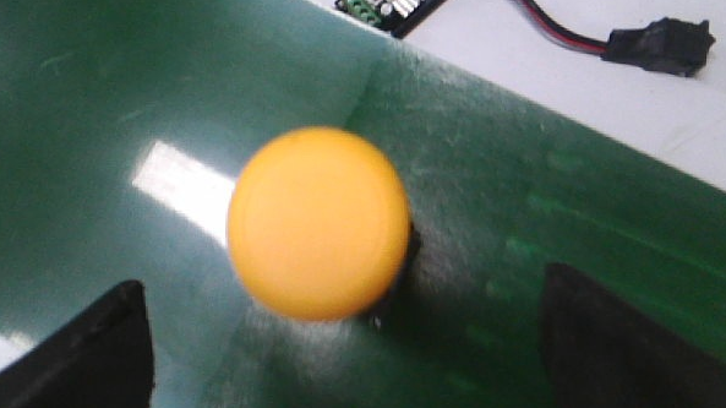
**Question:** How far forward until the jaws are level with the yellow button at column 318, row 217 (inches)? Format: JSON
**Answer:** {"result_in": 0.4}

